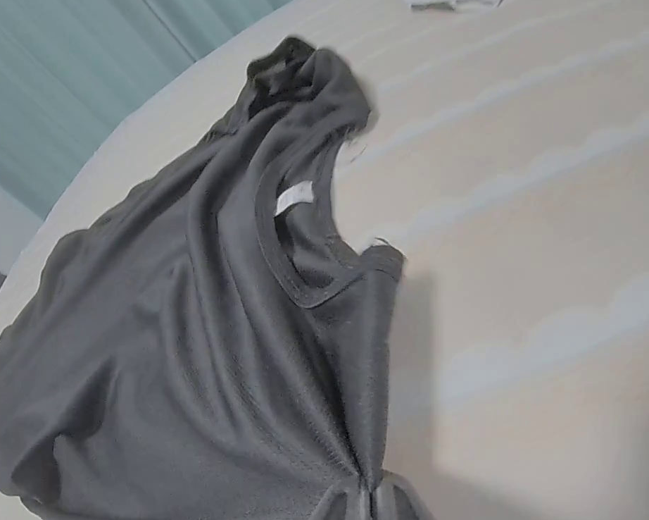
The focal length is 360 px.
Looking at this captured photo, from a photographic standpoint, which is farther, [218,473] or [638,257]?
[218,473]

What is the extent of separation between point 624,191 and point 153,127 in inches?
33.34

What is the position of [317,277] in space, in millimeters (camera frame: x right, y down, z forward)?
(-3, 8, 156)

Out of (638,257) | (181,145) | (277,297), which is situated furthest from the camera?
(181,145)

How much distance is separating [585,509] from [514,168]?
0.440 ft

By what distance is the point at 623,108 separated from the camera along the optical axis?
13.4cm

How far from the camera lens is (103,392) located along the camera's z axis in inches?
7.87

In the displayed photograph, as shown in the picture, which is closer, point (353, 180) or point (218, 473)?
point (218, 473)

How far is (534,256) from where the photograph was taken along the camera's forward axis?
118 millimetres

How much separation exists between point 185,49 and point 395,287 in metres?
1.825

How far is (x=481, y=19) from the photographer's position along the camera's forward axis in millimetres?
267

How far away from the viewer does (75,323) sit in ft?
0.874

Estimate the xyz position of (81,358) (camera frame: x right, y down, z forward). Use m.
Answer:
(-0.174, 0.066, 0.228)

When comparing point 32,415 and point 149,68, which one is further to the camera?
point 149,68

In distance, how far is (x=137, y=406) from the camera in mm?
174

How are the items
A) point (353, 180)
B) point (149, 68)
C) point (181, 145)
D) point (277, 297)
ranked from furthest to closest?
point (149, 68), point (181, 145), point (353, 180), point (277, 297)

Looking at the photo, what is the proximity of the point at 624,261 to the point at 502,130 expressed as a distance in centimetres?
9.7

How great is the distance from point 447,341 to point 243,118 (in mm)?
270

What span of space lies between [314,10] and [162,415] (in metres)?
0.766

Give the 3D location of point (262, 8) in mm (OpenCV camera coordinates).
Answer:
(-282, -1071, 1400)

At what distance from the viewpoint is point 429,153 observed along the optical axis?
0.185 m

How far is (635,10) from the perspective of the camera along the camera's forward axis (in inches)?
6.88

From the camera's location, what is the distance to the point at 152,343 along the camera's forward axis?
19.8 centimetres
